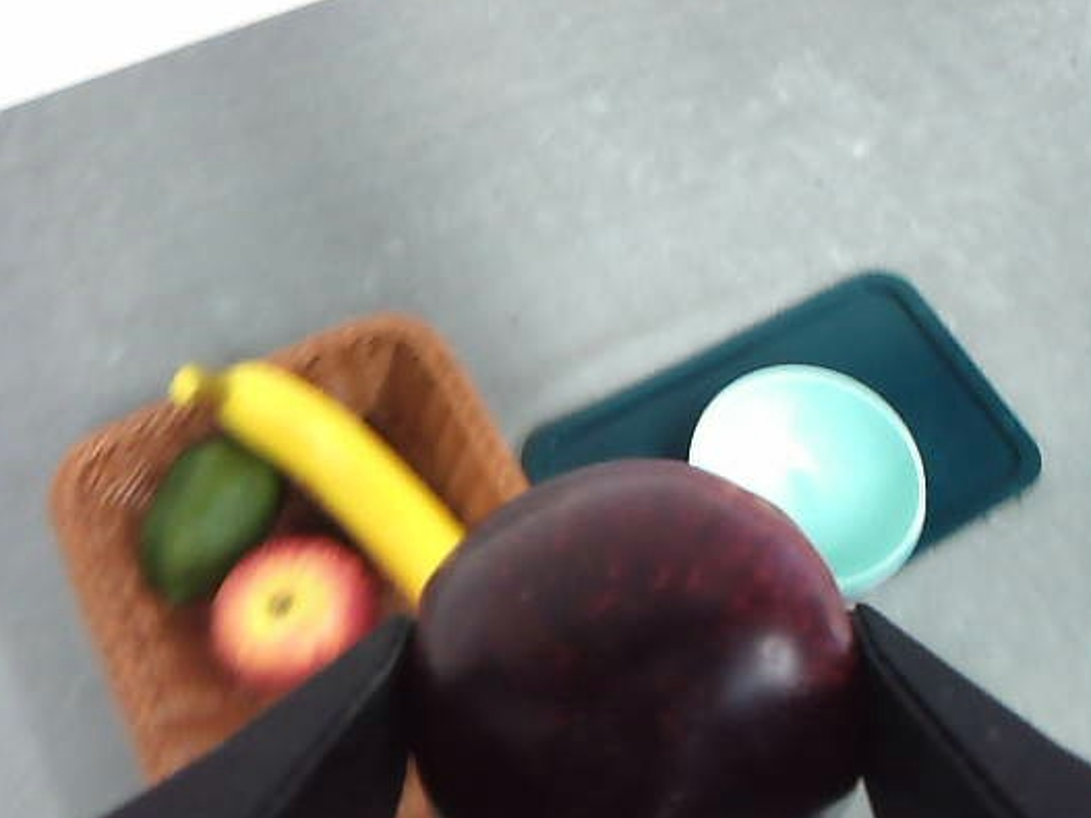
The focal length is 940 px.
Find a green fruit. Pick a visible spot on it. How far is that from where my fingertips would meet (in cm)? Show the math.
Where the fingertips would meet: pixel (644, 637), depth ≈ 12.3 cm
Green fruit: pixel (208, 514), depth ≈ 43.8 cm
Ahead = object depth − fingertip depth = 43.8 − 12.3 = 31.5 cm
Right of the fingertips ≈ -20.0 cm
Down from the fingertips ≈ 1.8 cm
Straight-line distance = √(ahead² + right² + down²) = √(31.5² + (-20.0)² + 1.8²) = 37.4 cm
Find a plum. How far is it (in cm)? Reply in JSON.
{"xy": [636, 682], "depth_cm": 9.5}
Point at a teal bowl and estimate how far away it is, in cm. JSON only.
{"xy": [810, 462], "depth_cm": 52.9}
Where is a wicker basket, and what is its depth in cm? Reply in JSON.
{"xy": [154, 659], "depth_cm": 42.0}
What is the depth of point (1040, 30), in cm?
69.6
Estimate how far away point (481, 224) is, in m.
0.591
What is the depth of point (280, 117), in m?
0.614
